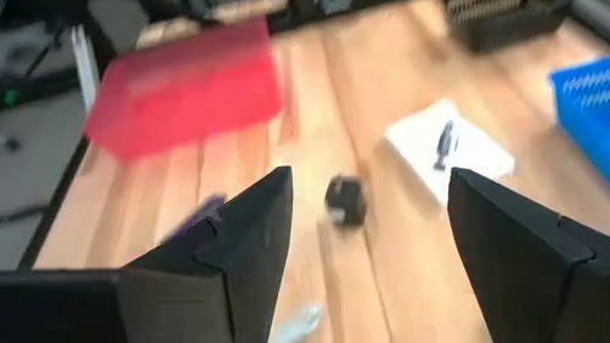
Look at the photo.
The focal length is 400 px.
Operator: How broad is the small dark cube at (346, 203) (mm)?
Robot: 35
